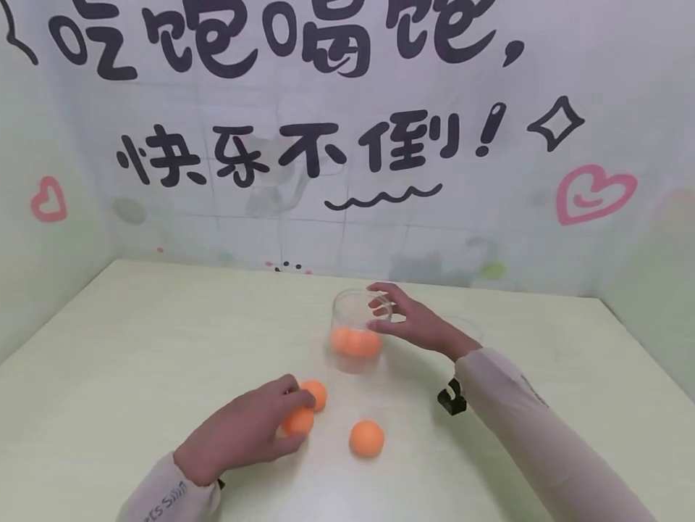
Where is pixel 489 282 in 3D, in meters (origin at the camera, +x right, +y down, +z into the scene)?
(0.285, 0.048, 0.729)

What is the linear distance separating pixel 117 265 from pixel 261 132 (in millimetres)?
442

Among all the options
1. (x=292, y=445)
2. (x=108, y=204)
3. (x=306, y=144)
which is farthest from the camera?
(x=108, y=204)

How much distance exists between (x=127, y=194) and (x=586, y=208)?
811 millimetres

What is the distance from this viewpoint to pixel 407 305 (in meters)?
0.482

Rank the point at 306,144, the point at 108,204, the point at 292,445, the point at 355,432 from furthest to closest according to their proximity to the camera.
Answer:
1. the point at 108,204
2. the point at 306,144
3. the point at 355,432
4. the point at 292,445

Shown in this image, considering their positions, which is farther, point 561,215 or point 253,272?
point 253,272

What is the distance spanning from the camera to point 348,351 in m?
0.507

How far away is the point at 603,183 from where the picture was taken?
0.597m

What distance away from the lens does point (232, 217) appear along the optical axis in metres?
0.643

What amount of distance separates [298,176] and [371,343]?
0.328m

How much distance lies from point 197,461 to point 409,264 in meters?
0.514

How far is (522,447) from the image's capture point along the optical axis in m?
0.352

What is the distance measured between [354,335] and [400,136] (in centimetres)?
34.5

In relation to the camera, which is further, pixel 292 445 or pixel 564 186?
pixel 564 186

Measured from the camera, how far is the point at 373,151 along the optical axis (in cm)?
56.4

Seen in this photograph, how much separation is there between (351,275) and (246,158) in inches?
12.69

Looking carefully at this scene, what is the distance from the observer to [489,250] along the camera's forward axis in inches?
26.86

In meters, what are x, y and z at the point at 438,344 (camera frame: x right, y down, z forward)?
(0.110, 0.112, 0.436)

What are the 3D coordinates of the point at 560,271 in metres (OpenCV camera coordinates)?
(0.407, 0.021, 0.710)

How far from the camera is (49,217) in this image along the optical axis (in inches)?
19.71

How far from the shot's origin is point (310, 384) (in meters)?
0.471

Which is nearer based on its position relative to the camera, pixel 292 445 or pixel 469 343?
pixel 292 445
